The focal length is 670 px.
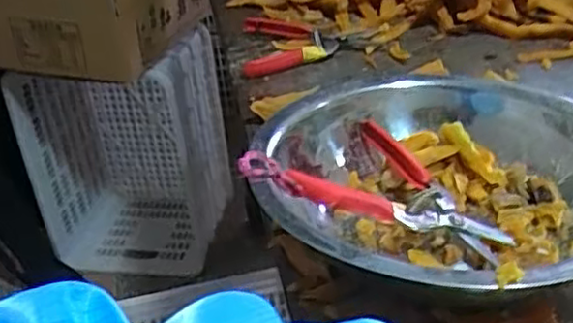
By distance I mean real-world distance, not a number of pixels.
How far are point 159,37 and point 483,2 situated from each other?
0.714 meters

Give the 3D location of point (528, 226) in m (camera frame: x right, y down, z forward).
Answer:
(0.183, 0.049, 0.503)

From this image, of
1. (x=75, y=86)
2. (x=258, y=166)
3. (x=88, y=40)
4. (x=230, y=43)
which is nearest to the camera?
(x=258, y=166)

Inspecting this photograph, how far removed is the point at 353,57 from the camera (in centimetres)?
79.0

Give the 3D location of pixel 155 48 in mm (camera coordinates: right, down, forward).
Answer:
(-255, -222, 1318)

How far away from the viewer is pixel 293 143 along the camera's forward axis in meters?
0.536

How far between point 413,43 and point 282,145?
36.1cm

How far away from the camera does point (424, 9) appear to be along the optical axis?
2.798 feet

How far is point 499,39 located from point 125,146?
119.7 cm

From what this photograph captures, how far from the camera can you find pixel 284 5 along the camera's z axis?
2.996 ft

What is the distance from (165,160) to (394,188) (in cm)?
125.8

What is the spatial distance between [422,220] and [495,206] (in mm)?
89

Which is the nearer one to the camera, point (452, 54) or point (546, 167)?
point (546, 167)

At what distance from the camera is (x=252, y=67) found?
2.498 feet

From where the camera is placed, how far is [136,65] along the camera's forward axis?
1.254 metres

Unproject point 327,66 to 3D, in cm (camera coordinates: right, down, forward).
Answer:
(4.8, -11.0, 77.6)

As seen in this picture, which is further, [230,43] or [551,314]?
[230,43]

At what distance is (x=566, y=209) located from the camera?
0.502 meters

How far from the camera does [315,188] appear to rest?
1.562ft

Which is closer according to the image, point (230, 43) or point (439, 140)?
point (439, 140)

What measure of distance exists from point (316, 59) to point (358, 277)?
0.368m

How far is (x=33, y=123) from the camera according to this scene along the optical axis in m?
1.531

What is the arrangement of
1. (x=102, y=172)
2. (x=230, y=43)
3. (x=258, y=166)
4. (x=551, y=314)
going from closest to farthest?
(x=551, y=314), (x=258, y=166), (x=230, y=43), (x=102, y=172)
